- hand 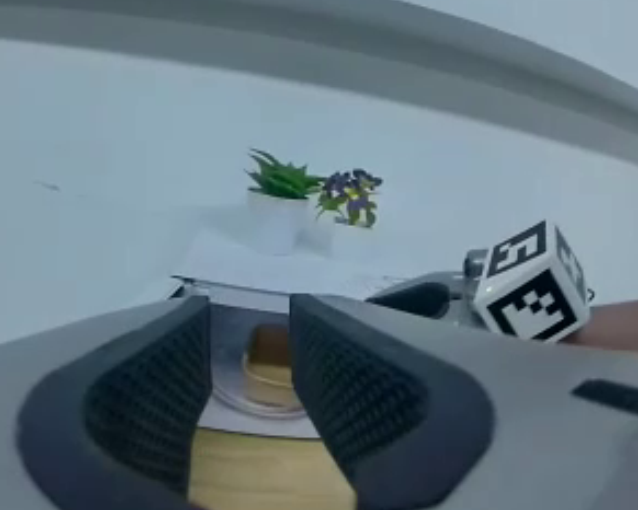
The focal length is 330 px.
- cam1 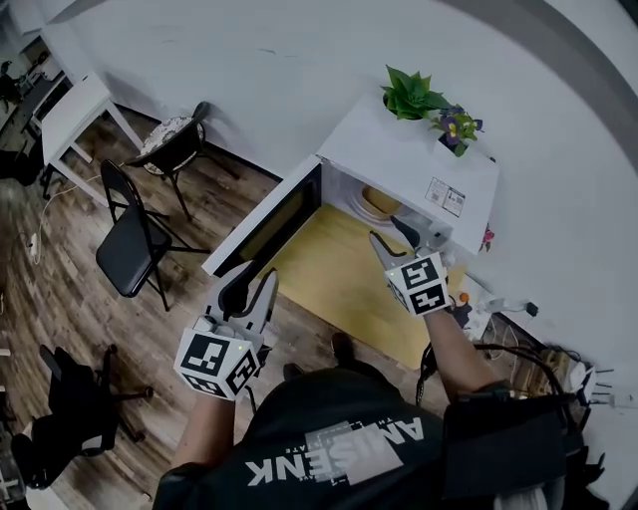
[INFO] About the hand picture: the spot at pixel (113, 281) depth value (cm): 70
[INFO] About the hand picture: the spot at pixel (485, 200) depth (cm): 82
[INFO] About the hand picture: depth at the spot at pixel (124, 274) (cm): 70
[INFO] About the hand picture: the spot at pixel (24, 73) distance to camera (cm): 51
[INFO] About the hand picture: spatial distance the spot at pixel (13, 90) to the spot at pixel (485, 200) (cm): 120
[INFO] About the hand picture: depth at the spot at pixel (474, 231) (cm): 83
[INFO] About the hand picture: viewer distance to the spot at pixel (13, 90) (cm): 51
